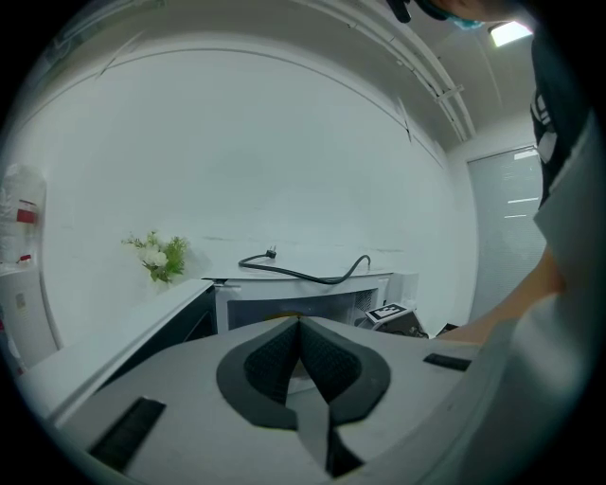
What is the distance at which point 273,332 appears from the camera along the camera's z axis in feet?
0.258

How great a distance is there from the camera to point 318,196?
0.597 metres

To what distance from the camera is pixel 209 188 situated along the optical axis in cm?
43.1

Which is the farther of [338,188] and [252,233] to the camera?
[338,188]

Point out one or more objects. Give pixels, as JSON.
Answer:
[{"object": "microwave", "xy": [284, 305]}]

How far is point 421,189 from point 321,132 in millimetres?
1068

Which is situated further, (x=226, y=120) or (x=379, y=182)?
(x=379, y=182)

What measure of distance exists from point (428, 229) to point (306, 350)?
149.5cm

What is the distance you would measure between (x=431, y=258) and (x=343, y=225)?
1.122m

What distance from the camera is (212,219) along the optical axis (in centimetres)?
43.5

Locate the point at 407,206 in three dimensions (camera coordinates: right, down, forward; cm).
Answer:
(75.7, -26.0, 89.5)

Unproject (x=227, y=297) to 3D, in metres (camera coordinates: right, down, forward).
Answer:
(-0.104, 0.076, 0.175)

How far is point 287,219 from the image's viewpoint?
538 millimetres

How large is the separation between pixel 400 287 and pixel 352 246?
1.251ft

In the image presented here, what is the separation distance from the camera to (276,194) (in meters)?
0.526

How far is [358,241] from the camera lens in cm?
67.6

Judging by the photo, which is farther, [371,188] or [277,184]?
[371,188]

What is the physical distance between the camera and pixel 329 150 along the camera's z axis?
636mm
